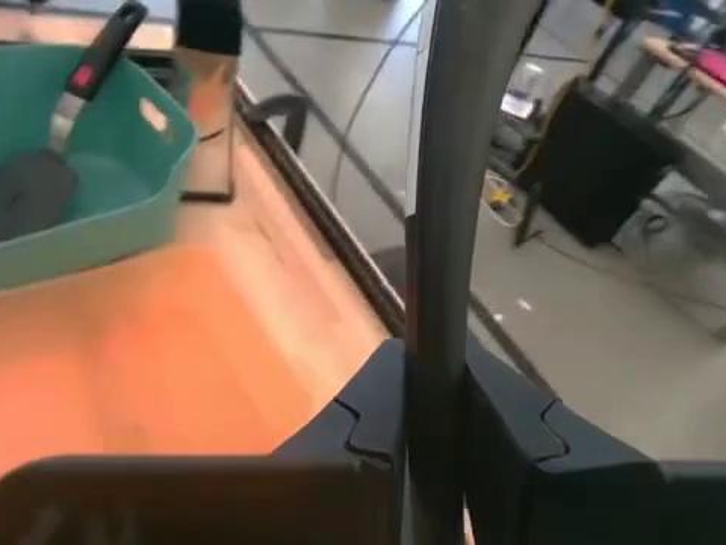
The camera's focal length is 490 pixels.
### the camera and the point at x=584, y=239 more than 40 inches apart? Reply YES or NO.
YES

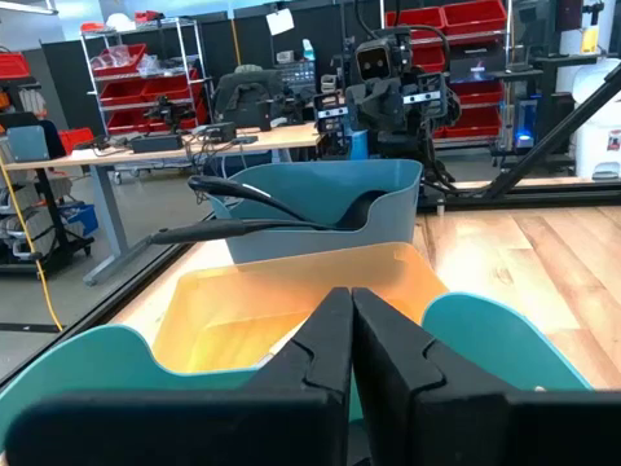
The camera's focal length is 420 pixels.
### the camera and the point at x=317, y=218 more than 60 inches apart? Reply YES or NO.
NO

